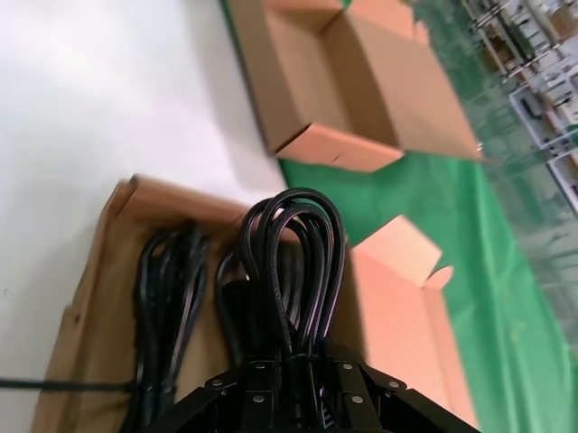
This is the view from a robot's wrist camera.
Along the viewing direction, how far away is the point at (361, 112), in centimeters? About 47 centimeters
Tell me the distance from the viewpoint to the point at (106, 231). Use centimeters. About 21 centimeters
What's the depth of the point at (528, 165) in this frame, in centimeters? About 371 centimeters
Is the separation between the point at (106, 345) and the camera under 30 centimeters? Yes
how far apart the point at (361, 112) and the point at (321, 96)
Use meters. About 0.06 meters
